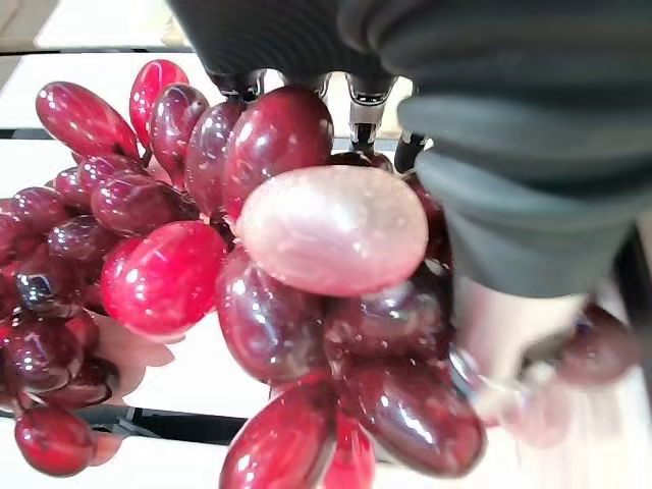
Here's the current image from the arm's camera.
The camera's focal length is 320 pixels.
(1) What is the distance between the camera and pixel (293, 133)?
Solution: approximately 7.6cm
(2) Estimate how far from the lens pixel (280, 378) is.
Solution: approximately 8.0cm
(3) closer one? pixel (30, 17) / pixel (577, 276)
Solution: pixel (577, 276)
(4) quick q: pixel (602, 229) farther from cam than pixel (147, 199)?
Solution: no
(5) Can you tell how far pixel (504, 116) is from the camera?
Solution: approximately 4.5cm
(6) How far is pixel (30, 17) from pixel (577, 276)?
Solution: approximately 39.3cm
